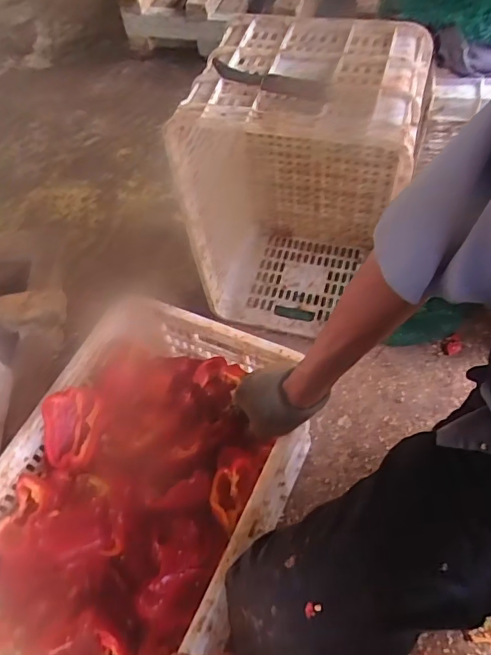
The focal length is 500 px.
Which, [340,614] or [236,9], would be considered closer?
[340,614]

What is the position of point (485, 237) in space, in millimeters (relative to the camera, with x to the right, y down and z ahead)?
(155, -58, 326)

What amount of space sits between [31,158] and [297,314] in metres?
0.972

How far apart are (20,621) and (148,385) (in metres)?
0.349

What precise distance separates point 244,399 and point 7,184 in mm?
1191

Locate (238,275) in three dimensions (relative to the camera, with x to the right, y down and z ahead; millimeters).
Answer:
(-16, -126, 1207)

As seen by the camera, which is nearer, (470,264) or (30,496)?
(470,264)

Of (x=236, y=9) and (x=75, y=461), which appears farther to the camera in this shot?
(x=236, y=9)

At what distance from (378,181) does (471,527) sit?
788mm

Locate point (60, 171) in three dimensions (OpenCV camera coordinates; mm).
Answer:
(-537, -453, 1464)

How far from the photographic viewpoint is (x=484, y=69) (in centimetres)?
101.5

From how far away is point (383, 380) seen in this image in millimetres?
1040

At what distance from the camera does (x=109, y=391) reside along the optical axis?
2.508ft

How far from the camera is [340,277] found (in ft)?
3.855

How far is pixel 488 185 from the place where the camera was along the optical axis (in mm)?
344

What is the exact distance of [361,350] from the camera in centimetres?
60.6

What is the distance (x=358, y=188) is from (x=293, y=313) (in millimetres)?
307

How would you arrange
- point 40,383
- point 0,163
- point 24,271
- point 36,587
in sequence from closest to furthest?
1. point 36,587
2. point 40,383
3. point 24,271
4. point 0,163

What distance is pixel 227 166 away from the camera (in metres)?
1.084

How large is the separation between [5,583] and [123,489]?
0.180 meters

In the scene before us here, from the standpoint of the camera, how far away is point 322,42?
811mm

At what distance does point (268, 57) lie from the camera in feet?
2.693

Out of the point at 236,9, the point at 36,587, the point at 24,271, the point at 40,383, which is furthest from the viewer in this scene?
the point at 236,9
